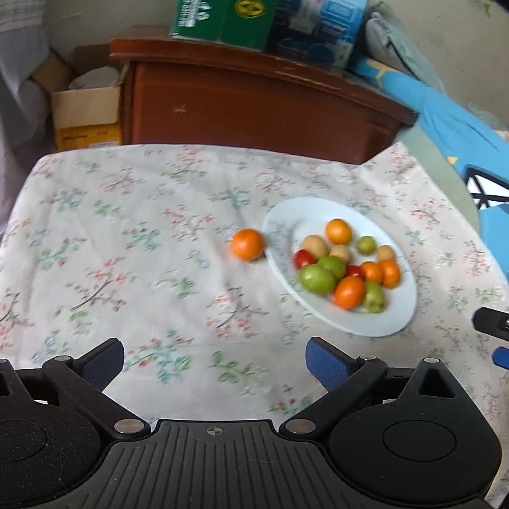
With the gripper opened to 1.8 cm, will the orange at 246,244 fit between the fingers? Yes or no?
no
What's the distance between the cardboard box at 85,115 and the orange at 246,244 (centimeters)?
38.6 cm
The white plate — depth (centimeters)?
34.3 cm
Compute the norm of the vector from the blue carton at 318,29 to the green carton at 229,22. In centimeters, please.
32.8 cm
